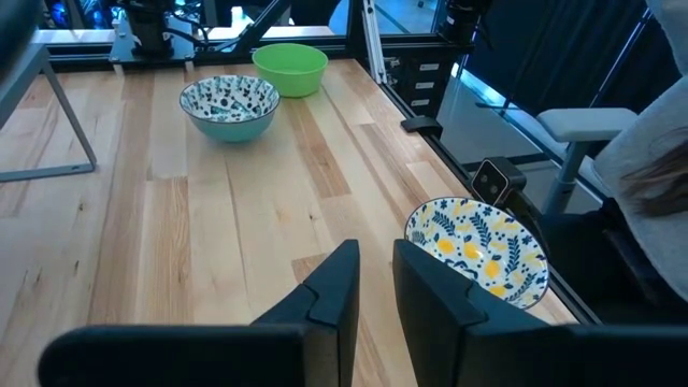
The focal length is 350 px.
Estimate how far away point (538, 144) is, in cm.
212.0
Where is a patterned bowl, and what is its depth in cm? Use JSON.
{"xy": [467, 232], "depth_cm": 34.2}
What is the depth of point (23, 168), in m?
0.383
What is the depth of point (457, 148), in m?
2.009
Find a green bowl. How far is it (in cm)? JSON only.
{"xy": [290, 63], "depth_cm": 60.4}
